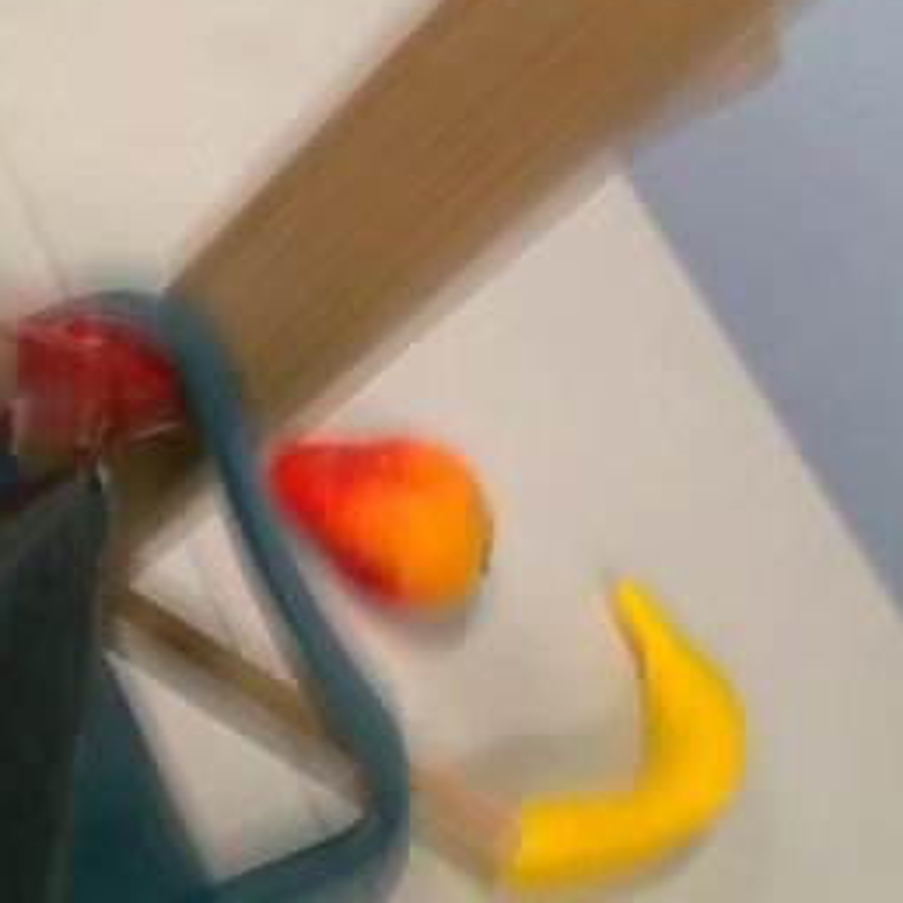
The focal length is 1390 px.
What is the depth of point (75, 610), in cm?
9.5
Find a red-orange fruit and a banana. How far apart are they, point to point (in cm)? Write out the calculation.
Red-orange fruit: pixel (383, 519), depth ≈ 39.7 cm
Banana: pixel (694, 754), depth ≈ 43.1 cm
Gap across the image ≈ 12.4 cm
Depth gap = 43.1 - 39.7 = 3.4 cm
Distance = sqrt(gap across the image^2 + depth gap^2) = sqrt(12.4^2 + 3.4^2) = 12.9 cm
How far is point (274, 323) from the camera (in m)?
0.15
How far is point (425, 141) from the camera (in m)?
0.14
